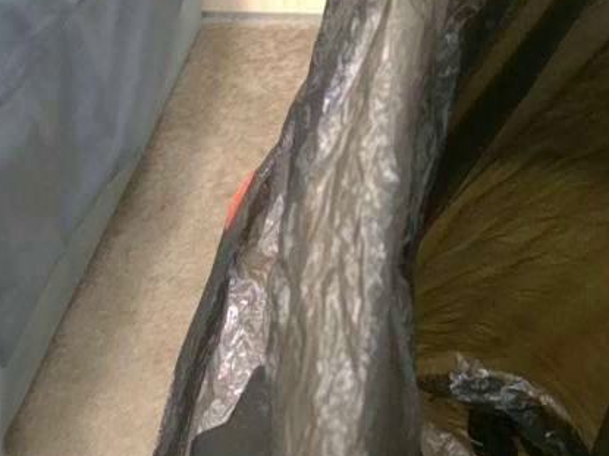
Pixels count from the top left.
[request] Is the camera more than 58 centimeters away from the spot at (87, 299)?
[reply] yes
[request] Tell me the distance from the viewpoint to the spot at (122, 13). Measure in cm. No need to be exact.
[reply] around 66 centimeters
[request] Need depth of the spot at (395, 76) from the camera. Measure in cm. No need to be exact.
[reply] around 12 centimeters
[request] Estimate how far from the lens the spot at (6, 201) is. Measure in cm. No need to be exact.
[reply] around 50 centimeters
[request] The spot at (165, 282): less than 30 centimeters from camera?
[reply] no
